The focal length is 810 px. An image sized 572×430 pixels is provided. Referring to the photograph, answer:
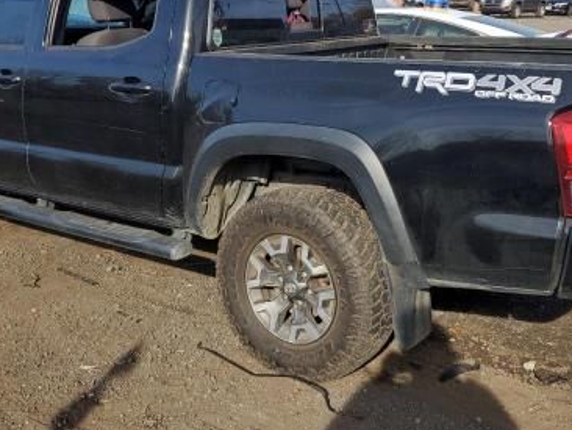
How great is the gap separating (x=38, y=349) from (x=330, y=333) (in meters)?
1.48

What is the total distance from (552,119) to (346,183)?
1.05 m

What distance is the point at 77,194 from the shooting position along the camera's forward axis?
4.35m

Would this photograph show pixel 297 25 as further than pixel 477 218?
Yes

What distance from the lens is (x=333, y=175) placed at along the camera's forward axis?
369cm

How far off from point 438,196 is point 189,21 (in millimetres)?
1470

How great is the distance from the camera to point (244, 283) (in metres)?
3.81

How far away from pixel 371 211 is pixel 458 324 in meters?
1.35

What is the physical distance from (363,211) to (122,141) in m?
1.30

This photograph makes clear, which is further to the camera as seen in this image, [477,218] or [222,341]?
[222,341]

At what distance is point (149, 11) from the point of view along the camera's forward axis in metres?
4.28

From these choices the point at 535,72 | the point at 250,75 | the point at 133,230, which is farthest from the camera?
the point at 133,230

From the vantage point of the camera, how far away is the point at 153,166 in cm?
396

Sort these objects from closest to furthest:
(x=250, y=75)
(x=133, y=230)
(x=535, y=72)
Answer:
(x=535, y=72), (x=250, y=75), (x=133, y=230)

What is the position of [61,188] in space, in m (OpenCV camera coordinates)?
(-1.22, -0.15, 4.41)

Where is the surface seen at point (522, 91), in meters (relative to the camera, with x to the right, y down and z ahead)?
(0.85, -0.44, 2.91)

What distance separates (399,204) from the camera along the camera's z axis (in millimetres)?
3256

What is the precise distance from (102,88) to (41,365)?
136 cm

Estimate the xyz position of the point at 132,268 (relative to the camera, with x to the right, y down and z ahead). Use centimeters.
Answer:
(-96, 33, 510)

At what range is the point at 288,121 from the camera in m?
3.44

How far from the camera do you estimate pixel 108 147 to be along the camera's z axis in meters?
4.09

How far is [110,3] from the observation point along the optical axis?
4585 millimetres

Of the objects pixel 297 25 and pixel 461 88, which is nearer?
pixel 461 88
